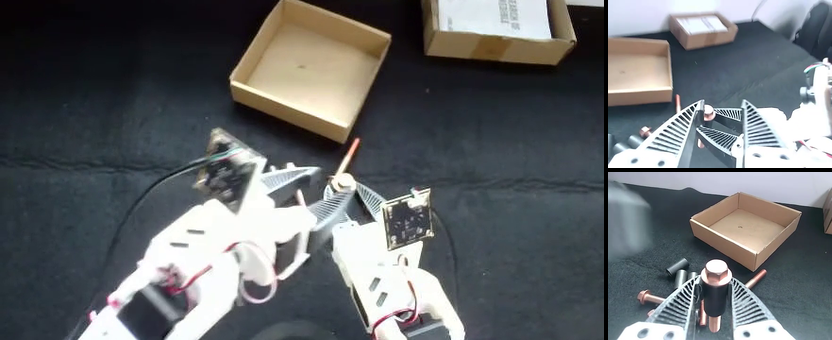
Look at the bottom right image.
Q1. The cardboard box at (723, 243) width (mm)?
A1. 169 millimetres

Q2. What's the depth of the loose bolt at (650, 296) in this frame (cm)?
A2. 21.8 centimetres

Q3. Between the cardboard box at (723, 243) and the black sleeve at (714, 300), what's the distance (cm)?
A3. 15.8 centimetres

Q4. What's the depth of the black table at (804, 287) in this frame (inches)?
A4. 9.2 inches

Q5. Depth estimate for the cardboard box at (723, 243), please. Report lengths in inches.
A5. 10.6 inches

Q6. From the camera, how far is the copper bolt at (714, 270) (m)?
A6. 0.111 metres

